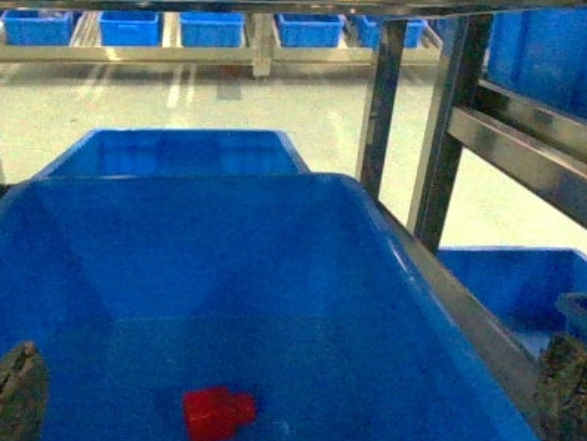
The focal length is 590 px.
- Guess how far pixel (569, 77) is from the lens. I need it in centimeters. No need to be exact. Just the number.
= 81
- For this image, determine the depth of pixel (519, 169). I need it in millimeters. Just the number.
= 796
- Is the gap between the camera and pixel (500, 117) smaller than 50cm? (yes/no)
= No
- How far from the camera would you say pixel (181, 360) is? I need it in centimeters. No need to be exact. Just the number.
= 57
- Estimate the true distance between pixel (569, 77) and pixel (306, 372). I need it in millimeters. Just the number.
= 533
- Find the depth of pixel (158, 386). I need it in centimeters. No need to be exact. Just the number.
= 53
